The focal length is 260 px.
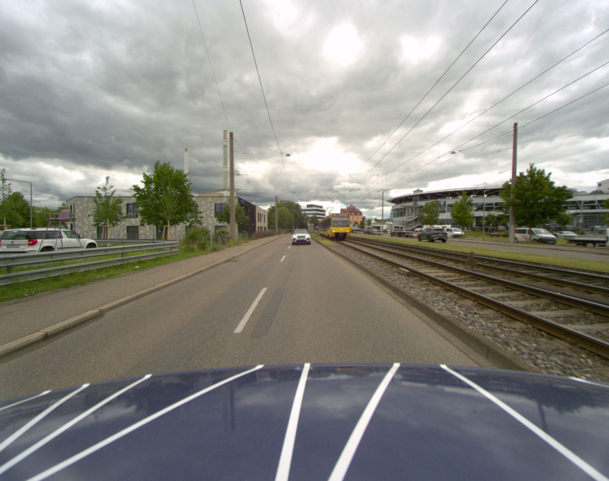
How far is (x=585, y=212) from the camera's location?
64142mm

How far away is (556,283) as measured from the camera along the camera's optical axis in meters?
8.05

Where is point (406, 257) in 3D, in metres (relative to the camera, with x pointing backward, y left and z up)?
(-14.84, -5.71, -0.95)

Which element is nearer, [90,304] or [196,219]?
[90,304]

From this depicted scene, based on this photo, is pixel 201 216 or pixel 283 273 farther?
pixel 201 216

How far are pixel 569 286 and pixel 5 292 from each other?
14970mm

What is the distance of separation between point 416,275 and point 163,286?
27.0ft

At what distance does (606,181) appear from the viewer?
66.6m

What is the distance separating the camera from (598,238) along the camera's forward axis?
23.7 meters

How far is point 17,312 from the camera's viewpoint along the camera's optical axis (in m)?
5.52

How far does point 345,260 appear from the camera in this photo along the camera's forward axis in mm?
12767

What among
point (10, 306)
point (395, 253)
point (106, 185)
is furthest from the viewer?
point (106, 185)

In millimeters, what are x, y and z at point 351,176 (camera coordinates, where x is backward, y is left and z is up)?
(-28648, -5084, 7061)

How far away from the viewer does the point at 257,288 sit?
7770 mm

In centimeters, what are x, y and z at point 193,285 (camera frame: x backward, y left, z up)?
(-855, 356, -143)

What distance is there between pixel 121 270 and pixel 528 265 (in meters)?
16.2

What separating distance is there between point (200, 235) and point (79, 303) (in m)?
17.8

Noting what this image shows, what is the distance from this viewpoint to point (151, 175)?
86.1ft

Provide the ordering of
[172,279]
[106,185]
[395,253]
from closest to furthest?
[172,279] → [395,253] → [106,185]

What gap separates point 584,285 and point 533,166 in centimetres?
2793

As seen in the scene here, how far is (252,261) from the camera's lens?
14.9 metres

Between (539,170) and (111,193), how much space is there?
3924 centimetres

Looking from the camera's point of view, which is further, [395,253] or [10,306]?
[395,253]
